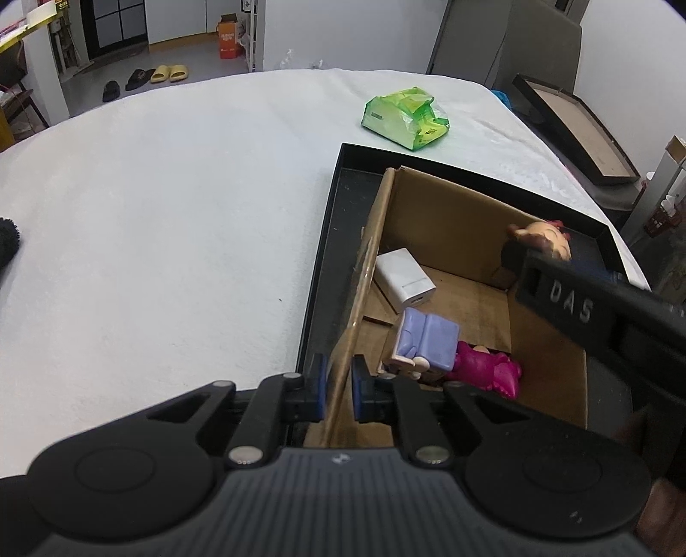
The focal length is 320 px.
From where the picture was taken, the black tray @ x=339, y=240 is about 30.1 centimetres away.
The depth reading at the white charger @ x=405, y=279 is 25.1 centimetres.
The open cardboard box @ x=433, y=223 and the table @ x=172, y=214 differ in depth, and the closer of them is the open cardboard box.
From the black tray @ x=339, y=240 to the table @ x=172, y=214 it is 18.3 centimetres.
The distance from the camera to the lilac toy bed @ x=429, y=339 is 21.0 centimetres.
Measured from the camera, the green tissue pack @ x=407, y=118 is 39.0 centimetres away.
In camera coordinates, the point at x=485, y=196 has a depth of 21.6 centimetres.
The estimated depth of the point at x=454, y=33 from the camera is 118.1 centimetres.
